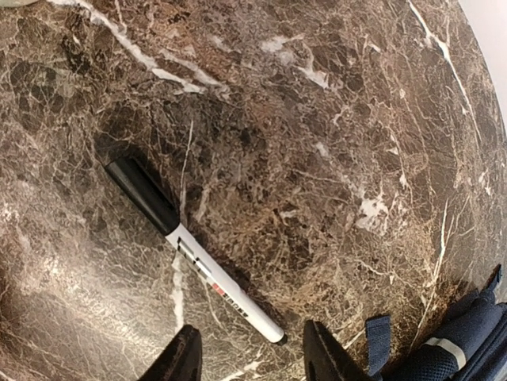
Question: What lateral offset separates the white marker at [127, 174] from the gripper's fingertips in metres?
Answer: 0.054 m left

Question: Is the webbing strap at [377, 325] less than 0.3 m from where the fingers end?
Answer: yes

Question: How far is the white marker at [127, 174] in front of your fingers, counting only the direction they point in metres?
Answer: 0.041 m

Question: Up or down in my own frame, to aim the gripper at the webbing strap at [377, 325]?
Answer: down

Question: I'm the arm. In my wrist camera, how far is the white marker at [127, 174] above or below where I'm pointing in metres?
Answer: 0.049 m up

